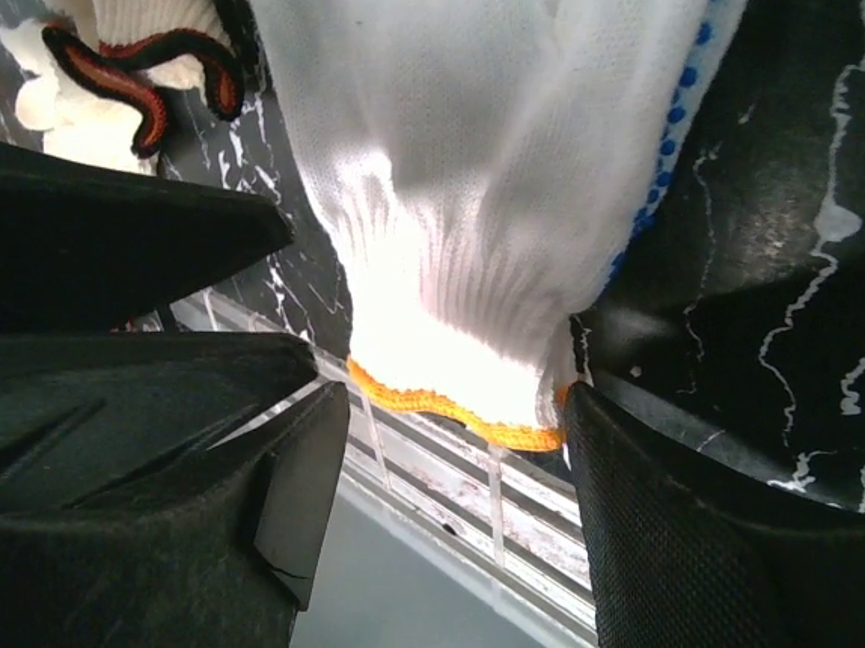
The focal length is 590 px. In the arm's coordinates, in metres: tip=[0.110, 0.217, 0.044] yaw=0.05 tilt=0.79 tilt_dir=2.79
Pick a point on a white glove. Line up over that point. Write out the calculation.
White glove: pixel (473, 95)
Spot straight below the gripper: (489, 372)
Offset right in the picture: about -0.011 m
Offset up in the picture: about 0.069 m
Picture right, in the arm's axes = (cos(yaw), sin(yaw)) = (cos(0.05), sin(0.05)) = (0.999, 0.050)
Picture up, in the arm's axes = (-sin(yaw), cos(yaw)) = (-0.050, 0.999)
Move = offset right * picture right + offset up * picture up = -0.011 * (0.999, 0.050) + 0.069 * (-0.050, 0.999) = (-0.014, 0.068) m
Goal = tip + move = (0.110, 0.217) + (-0.014, 0.068) = (0.096, 0.285) m
Length of the move = sqrt((-0.014)^2 + 0.068^2) = 0.069 m
Lined up before the move (within 0.02 m)? 0.069 >= 0.02, so no
